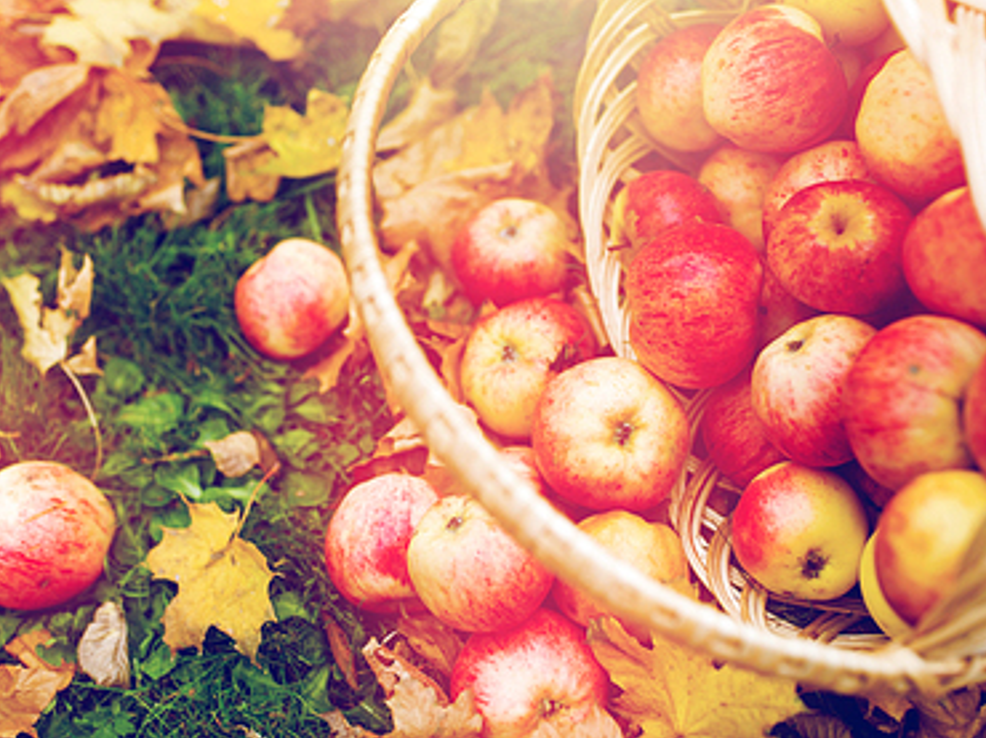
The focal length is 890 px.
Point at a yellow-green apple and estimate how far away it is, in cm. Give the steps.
Pixel: (912, 398)
Opposite edges: (880, 483), (942, 318)
Size in the image = sqrt((942 - 880)^2 + (483 - 318)^2) = 176 px
Real size ≈ 6.7 cm
Depth = focal length * real size / size in the image = 890 * 6.7 / 176 = 33.9 cm
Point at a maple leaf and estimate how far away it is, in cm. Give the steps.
Pixel: (211, 582)
Opposite edges: (193, 504), (246, 656)
Size in the image = sqrt((246 - 193)^2 + (656 - 504)^2) = 161 px
Real size ≈ 8.2 cm
Depth = focal length * real size / size in the image = 890 * 8.2 / 161 = 45.3 cm
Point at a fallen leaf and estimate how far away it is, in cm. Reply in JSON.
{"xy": [694, 702], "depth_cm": 39.0}
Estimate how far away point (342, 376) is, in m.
0.55
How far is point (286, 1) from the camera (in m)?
0.61
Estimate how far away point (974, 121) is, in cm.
30.7
